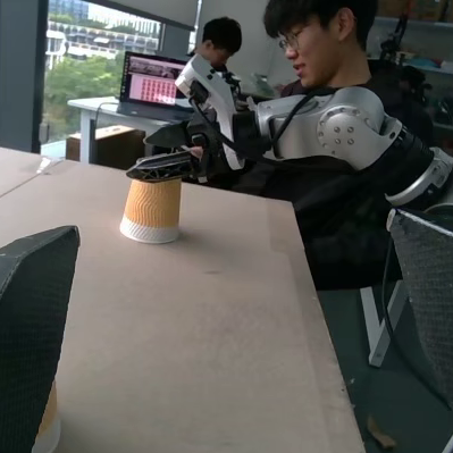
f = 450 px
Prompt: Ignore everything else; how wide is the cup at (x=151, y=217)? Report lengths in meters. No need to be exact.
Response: 0.06 meters

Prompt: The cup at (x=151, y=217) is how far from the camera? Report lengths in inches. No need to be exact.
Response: 19 inches

